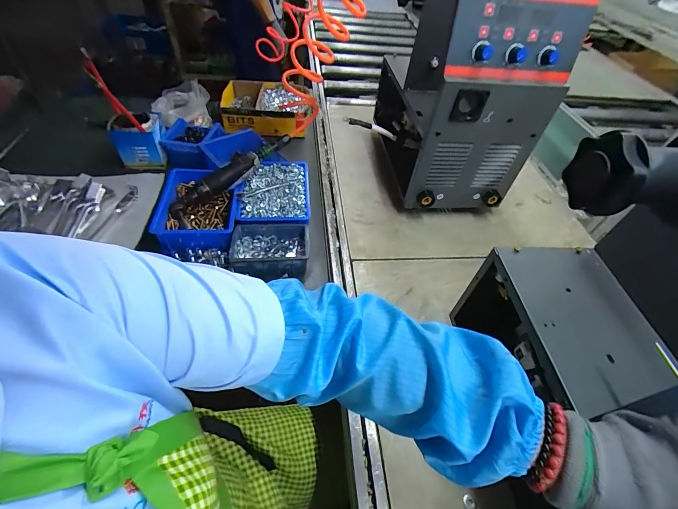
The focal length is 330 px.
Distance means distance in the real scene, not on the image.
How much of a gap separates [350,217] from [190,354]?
591 mm

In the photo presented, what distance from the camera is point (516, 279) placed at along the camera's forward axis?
444 mm

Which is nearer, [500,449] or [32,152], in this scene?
[500,449]

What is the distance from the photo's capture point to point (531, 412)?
0.772 feet

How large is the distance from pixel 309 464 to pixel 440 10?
0.851 metres

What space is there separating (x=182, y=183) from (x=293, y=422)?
546 mm

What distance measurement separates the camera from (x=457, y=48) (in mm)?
536

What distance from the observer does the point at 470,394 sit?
263 mm

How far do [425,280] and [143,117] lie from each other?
2.486 ft

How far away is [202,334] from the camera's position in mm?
228

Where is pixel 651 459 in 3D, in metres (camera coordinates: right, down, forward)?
(0.215, 0.141, 0.223)

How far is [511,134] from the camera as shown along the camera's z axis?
0.646 metres

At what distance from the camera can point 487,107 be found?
58.9 centimetres

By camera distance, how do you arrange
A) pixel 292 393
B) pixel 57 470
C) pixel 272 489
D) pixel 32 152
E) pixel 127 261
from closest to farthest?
pixel 57 470, pixel 127 261, pixel 292 393, pixel 272 489, pixel 32 152

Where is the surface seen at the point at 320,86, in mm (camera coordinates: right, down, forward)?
(-68, -615, 1194)

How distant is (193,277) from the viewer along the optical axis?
0.238 metres

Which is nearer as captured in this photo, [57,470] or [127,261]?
[57,470]

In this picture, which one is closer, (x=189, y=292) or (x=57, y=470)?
(x=57, y=470)

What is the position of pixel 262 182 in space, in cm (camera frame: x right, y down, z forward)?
(-17.0, -15.9, 72.0)

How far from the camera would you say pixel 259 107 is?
98.6 cm

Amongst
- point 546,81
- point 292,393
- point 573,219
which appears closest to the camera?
point 292,393

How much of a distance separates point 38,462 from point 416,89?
2.730ft

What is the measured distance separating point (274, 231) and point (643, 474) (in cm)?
59.1
